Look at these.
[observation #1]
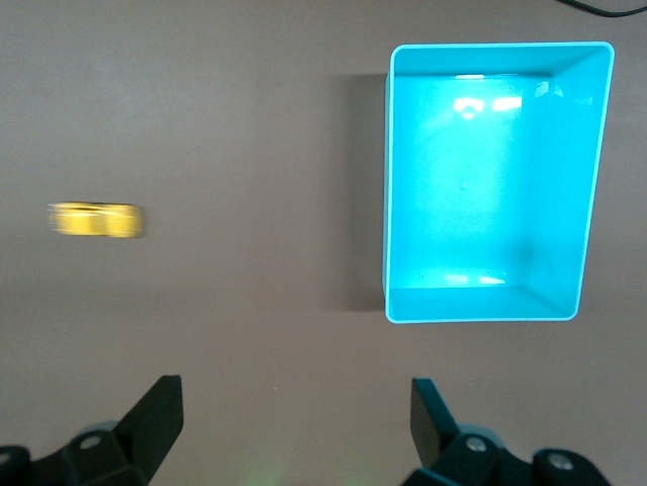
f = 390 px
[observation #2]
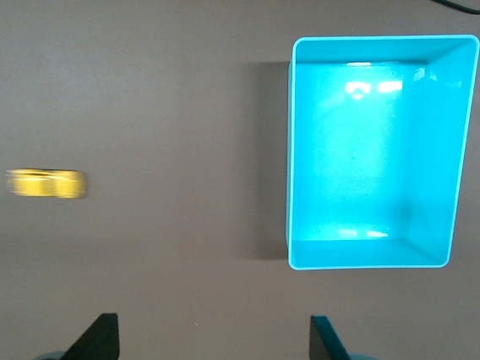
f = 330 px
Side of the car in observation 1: left.
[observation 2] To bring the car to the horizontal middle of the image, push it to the right.
